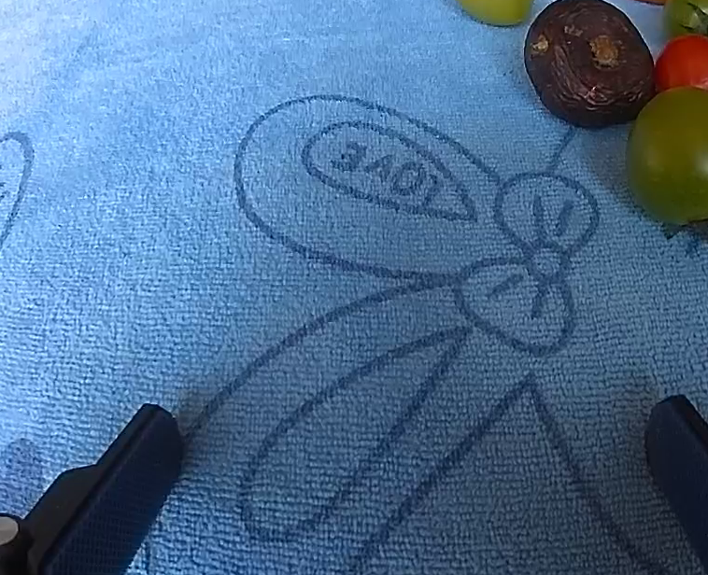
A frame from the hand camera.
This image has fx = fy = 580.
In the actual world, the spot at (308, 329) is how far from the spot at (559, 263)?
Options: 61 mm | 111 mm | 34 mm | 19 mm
61 mm
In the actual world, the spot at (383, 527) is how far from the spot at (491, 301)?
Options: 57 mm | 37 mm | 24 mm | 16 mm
57 mm
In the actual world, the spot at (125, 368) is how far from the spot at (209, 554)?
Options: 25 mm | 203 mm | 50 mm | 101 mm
50 mm
